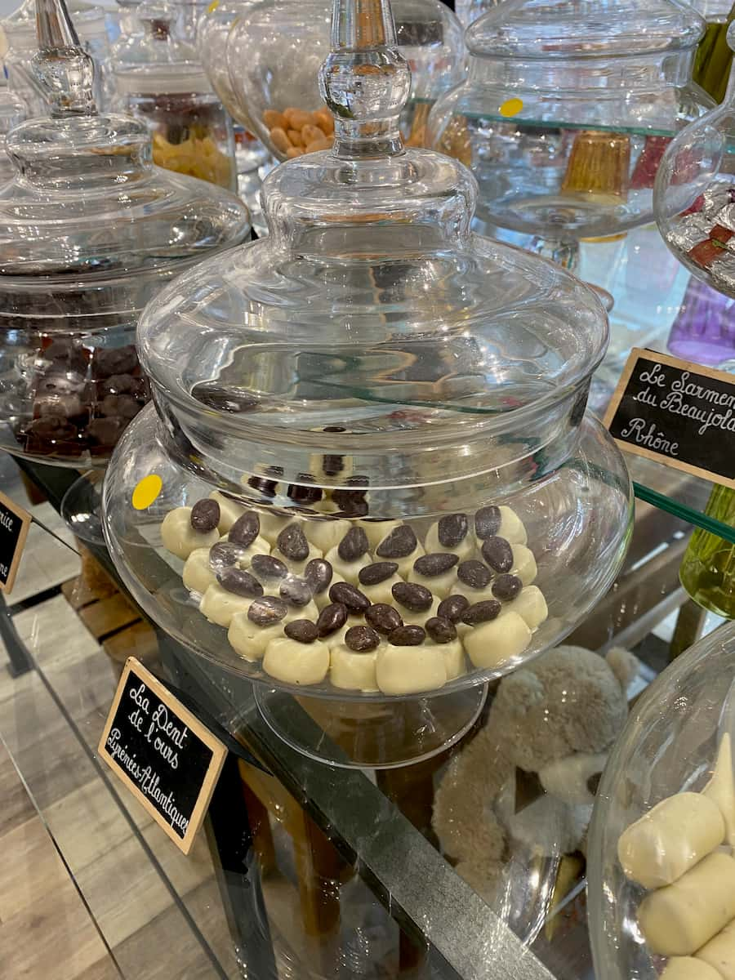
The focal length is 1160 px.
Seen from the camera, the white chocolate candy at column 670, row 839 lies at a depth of 411 millimetres.
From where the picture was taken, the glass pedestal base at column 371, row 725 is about 553 millimetres away.
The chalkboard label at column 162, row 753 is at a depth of 501 millimetres.
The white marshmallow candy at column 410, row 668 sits 437 millimetres from the camera.
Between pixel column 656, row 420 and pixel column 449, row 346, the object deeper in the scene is pixel column 656, row 420.
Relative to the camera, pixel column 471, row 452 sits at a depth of 420 millimetres.
